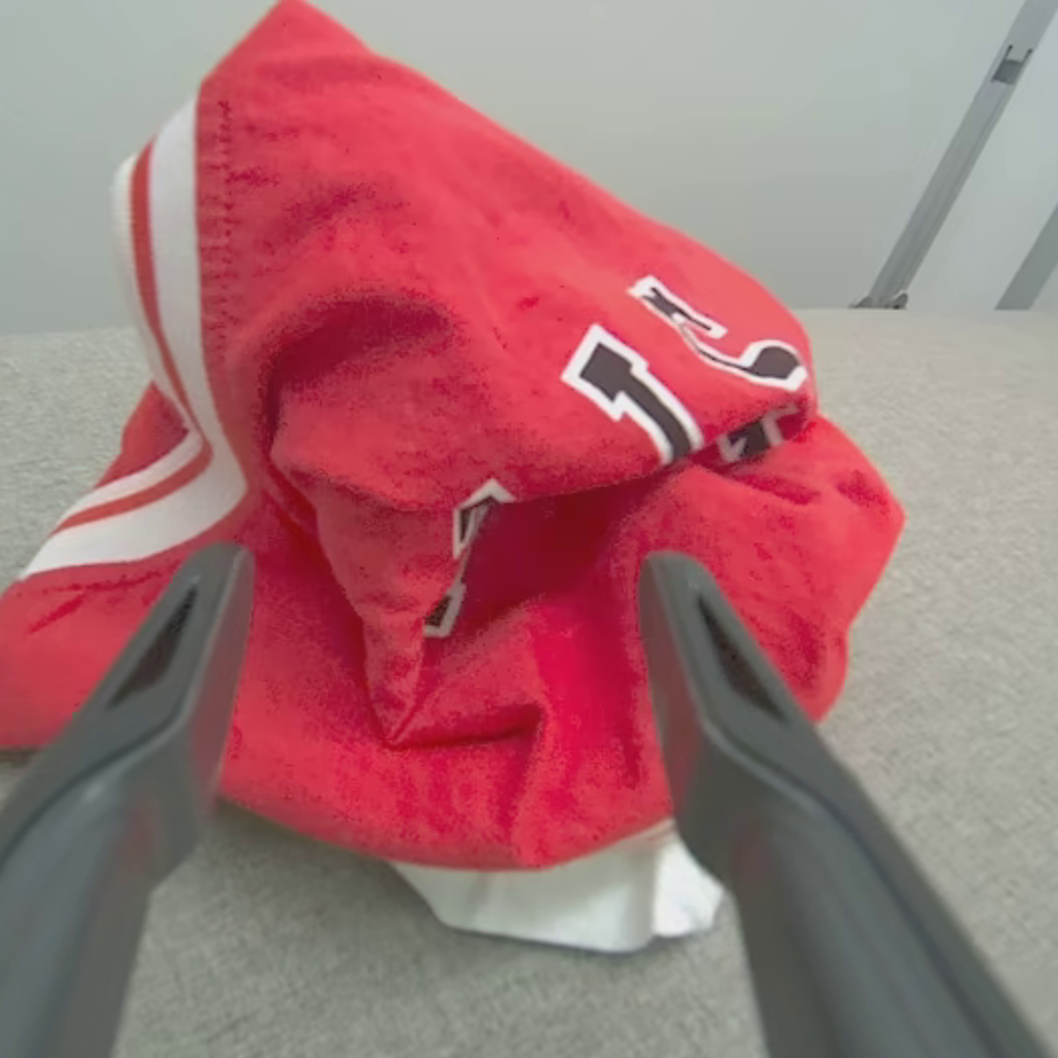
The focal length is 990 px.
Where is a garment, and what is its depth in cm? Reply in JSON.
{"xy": [481, 397], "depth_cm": 13.3}
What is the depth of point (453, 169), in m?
0.142
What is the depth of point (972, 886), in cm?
20.1
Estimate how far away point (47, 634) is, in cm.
16.8
